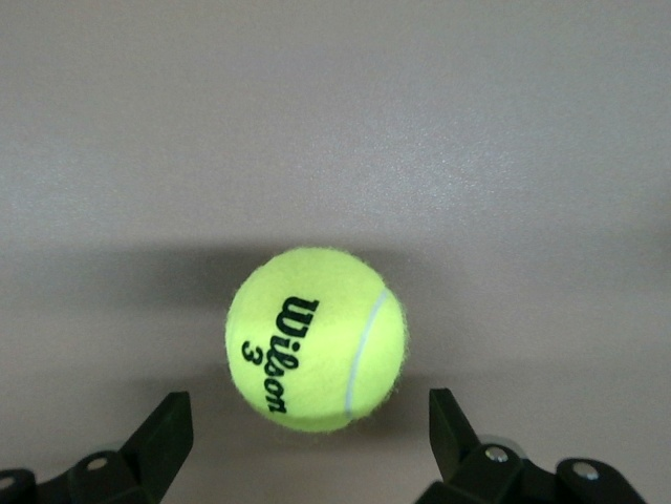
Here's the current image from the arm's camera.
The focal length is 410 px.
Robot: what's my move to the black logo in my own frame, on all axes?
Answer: 0.00 metres to the left, 0.04 metres up, 0.03 metres back
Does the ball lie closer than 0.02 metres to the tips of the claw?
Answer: no
